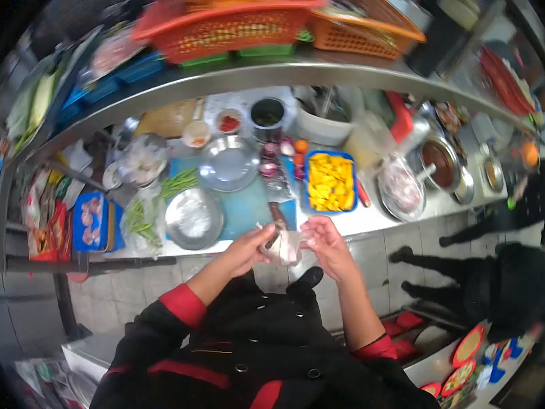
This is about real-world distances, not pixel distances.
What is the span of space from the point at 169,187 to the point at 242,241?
0.417 metres

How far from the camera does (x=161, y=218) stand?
0.675 meters

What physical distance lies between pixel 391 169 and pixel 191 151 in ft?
2.355

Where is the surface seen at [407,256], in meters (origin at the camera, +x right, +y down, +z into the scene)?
(1.056, 0.413, 1.371)

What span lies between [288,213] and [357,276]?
320 millimetres

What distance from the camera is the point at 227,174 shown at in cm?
67.0

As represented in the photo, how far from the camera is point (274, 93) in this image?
746 millimetres

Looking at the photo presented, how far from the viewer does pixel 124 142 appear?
75.8cm

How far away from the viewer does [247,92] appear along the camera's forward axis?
2.529 feet

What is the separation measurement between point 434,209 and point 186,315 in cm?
94.1

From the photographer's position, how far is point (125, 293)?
140.3cm

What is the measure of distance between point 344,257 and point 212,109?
71.6 centimetres

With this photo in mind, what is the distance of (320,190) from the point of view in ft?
2.203

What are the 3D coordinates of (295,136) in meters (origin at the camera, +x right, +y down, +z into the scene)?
(0.081, -0.246, 0.732)

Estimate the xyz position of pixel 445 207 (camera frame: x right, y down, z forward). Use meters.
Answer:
(0.764, 0.012, 0.698)

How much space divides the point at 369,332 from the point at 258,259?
1.008ft

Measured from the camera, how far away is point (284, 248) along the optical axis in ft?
1.333

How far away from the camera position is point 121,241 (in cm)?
62.3
